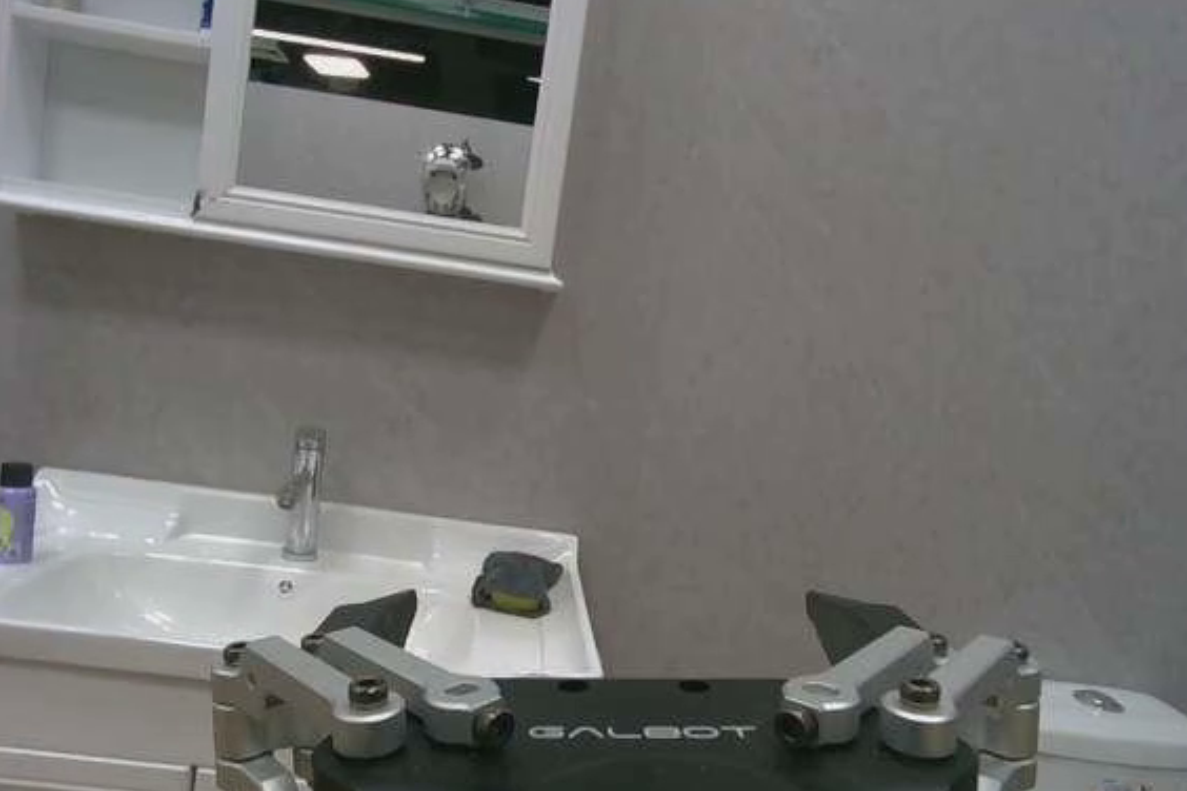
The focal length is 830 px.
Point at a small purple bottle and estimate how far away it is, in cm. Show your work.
Position in the image: (13, 514)
Edge pixels: (10, 563), (16, 464)
Size in the image = sqrt((16 - 10)^2 + (563 - 464)^2) = 99 px
True size: about 11.4 cm
Depth = focal length * true size / size in the image = 830 * 11.4 / 99 = 95.6 cm
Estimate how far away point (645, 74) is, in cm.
110.8
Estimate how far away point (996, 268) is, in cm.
115.2
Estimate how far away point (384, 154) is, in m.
1.052
